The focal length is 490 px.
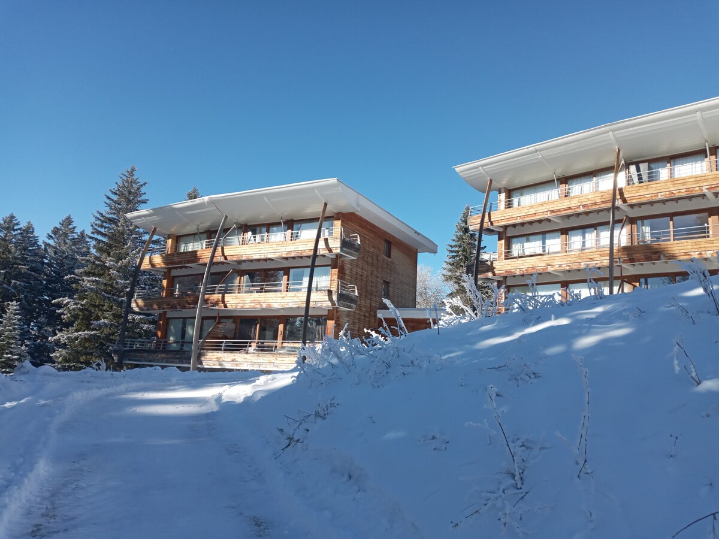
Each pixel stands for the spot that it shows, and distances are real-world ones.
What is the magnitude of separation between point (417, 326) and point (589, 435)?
27661 mm

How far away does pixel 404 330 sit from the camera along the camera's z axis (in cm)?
863

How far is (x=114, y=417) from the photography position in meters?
8.41

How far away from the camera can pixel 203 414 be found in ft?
30.9

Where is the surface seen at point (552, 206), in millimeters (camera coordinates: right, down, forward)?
(10325, -3346, 26109)

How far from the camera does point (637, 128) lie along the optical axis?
73.2ft

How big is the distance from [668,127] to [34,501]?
2574 centimetres

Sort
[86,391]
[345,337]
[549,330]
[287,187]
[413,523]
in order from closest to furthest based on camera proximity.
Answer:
1. [413,523]
2. [549,330]
3. [345,337]
4. [86,391]
5. [287,187]

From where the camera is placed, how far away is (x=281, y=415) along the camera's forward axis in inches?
297

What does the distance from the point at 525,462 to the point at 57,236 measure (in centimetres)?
6001

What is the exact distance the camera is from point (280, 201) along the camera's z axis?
29.4 meters

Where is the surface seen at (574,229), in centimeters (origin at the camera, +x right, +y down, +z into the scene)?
(1191, -220, 2702)

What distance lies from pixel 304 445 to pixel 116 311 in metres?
34.4

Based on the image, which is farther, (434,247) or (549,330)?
(434,247)

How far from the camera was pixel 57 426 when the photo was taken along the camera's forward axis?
7.25m

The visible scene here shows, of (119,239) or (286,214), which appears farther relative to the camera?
(119,239)

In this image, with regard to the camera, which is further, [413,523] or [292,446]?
[292,446]

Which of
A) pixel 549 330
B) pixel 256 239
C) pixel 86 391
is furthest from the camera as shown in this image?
pixel 256 239

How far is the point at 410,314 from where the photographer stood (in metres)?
27.9

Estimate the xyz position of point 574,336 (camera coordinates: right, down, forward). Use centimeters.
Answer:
(231, 72, 523)

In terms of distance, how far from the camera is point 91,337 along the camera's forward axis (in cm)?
3491

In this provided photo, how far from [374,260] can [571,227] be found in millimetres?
12073

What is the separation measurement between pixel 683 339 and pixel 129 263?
125 ft
